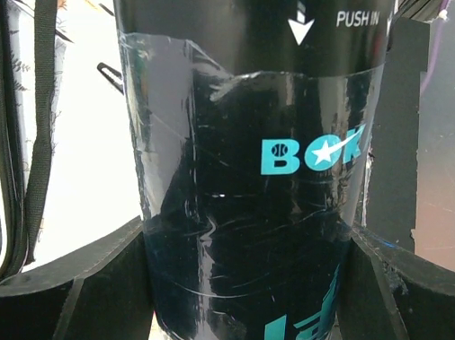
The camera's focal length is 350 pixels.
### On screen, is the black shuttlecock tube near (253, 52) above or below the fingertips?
Above

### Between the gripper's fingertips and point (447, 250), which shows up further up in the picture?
The gripper's fingertips

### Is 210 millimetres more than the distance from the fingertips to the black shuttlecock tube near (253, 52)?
Yes

